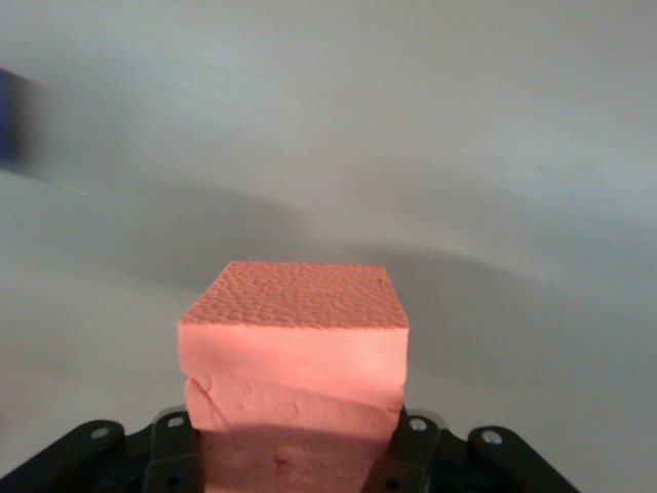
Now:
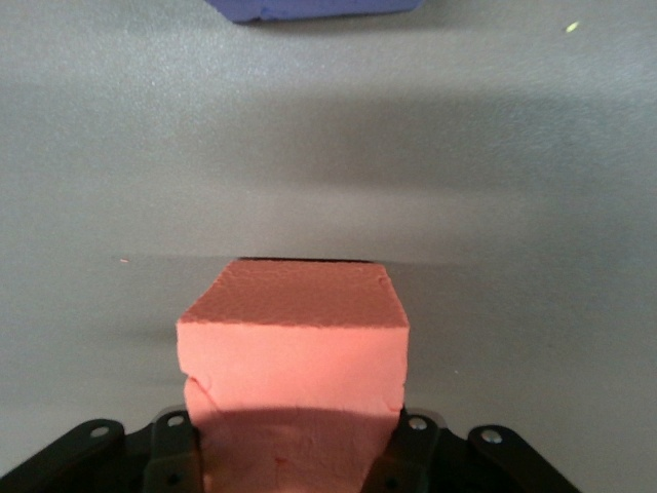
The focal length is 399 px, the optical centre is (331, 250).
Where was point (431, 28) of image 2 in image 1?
[7, 173]
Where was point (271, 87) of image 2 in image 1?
out of view
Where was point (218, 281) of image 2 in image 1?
moved
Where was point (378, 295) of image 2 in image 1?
moved
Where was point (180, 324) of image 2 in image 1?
moved
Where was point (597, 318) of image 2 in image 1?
[106, 349]
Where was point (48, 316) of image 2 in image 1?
out of view
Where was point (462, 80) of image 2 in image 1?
[23, 201]
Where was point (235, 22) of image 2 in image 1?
out of view
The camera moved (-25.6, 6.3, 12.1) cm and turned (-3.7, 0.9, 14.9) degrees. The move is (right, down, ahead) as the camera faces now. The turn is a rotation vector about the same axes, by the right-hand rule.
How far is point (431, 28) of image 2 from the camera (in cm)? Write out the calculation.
In image 1: (7, 173)
Lens distortion: small
With the camera's turn undone = (7, 173) rotated by (3.7, -0.9, -14.9) degrees = (-19, 234)
Shift in x = -19 - 431 = -450 px
Pixels from centre = -19 - 331 = -350 px
Depth = (focal length * move right - pixels from centre * move ahead) / shift = (399 * (-25.6) - (-350) * 12.1) / (-450) = (-10214.4 - (-4235)) / (-450) = -5979.4 / (-450) = 13.3 cm
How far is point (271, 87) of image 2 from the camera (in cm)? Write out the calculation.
In image 1: out of view, so can't triangulate
Depth ~ 13.8 cm
